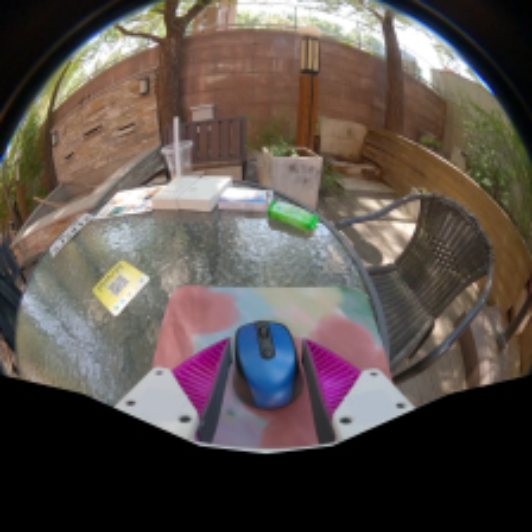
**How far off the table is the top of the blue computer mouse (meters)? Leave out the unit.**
0.041

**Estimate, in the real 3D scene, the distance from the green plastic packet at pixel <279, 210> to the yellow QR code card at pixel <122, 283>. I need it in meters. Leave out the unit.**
0.291

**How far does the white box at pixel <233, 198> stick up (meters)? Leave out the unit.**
0.016

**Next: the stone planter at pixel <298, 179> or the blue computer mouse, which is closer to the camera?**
blue computer mouse

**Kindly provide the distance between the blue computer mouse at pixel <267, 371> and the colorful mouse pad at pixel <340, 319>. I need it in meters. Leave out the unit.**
0.119

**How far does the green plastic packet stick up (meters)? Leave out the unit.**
0.017

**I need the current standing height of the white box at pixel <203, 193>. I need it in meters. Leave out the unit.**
0.025

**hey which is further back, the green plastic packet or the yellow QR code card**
green plastic packet

